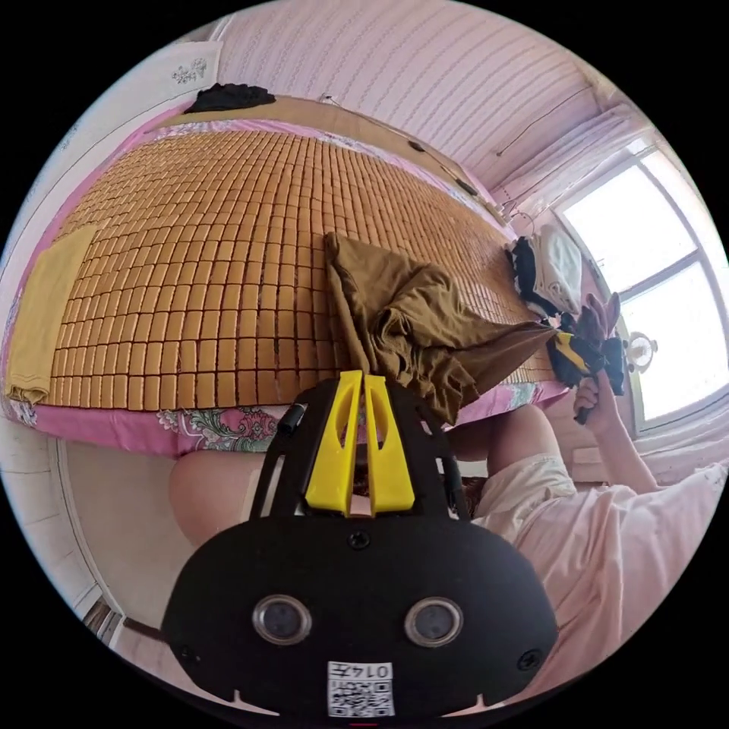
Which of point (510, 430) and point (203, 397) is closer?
point (203, 397)

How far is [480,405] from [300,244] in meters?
0.458

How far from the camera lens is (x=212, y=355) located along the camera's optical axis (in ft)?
0.686

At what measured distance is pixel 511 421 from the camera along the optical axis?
0.499 metres

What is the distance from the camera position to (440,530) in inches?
1.85

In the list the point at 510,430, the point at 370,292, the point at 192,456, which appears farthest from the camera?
the point at 510,430

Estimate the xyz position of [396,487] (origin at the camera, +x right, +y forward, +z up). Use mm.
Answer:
(10, 64, -38)

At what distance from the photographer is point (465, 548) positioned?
4.2 cm

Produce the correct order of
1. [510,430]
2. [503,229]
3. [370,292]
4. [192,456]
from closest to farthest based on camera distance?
1. [192,456]
2. [370,292]
3. [510,430]
4. [503,229]

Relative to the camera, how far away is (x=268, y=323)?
0.819ft

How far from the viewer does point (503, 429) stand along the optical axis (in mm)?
503

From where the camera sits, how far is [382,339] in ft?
0.918

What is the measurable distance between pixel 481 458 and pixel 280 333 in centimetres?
64.7

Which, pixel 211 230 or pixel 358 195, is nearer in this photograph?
pixel 211 230

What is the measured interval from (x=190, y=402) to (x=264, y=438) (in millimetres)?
97

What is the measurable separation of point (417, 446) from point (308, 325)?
23.7 cm

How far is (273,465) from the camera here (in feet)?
0.225

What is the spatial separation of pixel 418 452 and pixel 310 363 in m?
0.212

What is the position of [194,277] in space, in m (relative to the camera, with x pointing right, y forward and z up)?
(-0.235, 0.215, 0.129)

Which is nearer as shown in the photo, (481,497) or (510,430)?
(481,497)

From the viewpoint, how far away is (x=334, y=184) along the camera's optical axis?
15.32 inches

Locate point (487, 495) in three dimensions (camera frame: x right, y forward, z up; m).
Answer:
(0.234, 0.336, -0.239)
